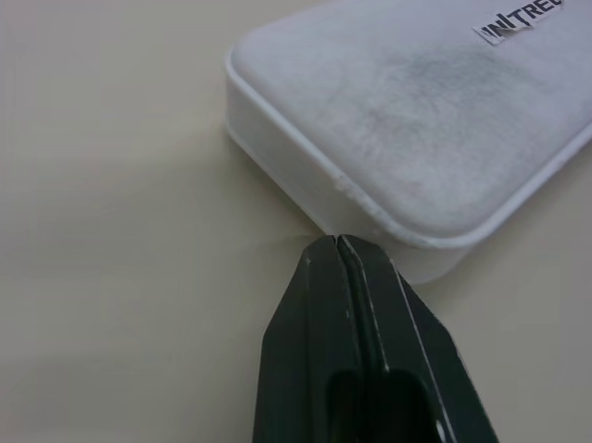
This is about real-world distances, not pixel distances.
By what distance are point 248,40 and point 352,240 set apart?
2.52 inches

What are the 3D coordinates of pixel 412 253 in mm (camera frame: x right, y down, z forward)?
(26, 7, 90)

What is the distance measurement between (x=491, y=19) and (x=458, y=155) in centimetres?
6.2

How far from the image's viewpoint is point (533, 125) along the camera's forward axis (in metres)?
0.103

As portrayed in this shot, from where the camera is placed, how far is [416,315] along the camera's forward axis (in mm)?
64

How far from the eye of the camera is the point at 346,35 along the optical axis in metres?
0.112

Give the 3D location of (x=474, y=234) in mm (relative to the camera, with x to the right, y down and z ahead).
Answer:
(39, 3, 87)

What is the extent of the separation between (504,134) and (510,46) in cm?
3.8

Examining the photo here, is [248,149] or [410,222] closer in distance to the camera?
[410,222]

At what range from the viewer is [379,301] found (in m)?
0.064

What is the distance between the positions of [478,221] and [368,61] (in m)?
0.052

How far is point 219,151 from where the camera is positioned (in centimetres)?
12.8

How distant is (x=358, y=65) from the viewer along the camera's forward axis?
10.5 centimetres

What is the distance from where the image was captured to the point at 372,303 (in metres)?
0.064

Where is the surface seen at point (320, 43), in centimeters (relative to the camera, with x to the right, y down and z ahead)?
(0.7, -4.9, 10.8)

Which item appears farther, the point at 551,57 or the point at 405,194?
the point at 551,57

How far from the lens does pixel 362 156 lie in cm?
9.1

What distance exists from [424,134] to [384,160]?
0.014 metres

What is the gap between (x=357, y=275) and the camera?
71 mm

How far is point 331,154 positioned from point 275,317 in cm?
4.1

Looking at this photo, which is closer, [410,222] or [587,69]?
[410,222]
